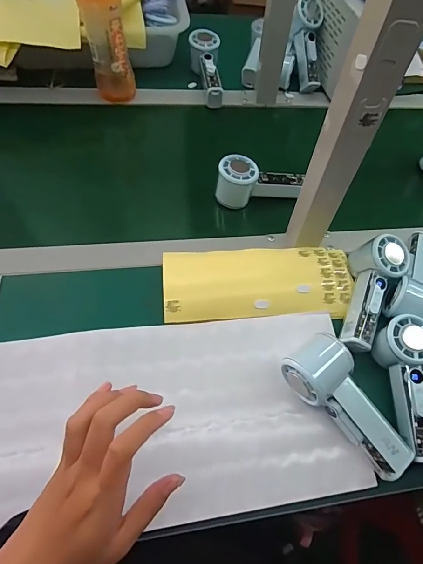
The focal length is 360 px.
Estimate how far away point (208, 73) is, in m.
0.64
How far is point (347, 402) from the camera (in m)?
0.36
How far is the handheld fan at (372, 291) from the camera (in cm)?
46.4
